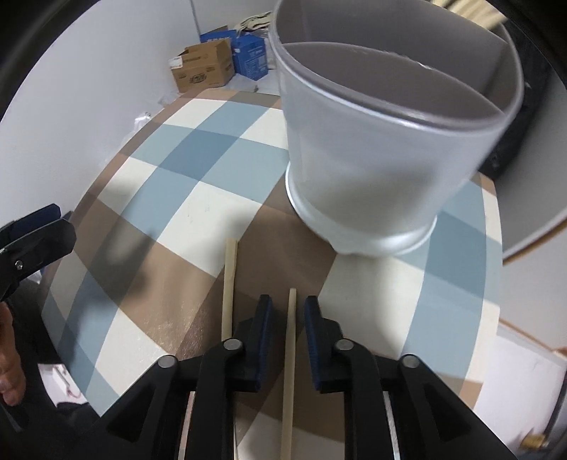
camera distance difference pixel (229, 208) vs pixel (399, 244) - 3.4 cm
measured depth of pixel (467, 162) - 6.1 cm
pixel (287, 305) depth - 13.2 cm
larger camera distance pixel (208, 125) or pixel (291, 280) - pixel (208, 125)
pixel (208, 142) distance from viewpoint - 19.6 cm
